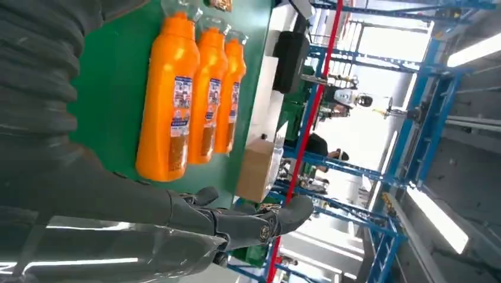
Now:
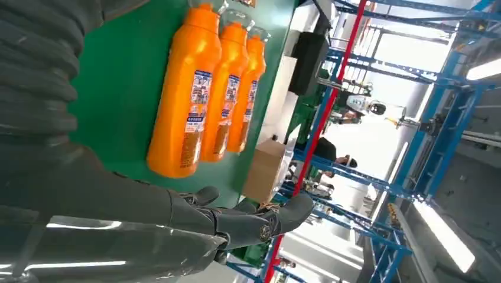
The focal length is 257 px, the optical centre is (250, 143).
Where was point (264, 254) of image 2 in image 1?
[265, 254]
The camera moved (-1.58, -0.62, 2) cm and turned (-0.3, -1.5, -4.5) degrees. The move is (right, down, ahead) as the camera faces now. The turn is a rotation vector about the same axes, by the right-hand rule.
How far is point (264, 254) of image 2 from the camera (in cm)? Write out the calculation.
Same point in image 1: (265, 254)
Lens distortion: small
With the camera's turn undone = (265, 254) rotated by (0.3, 1.5, 4.5) degrees = (263, 254)
Shift in x = 263 − 264 = -1 px, too small to triangulate
Estimated depth ≈ 312.0 cm
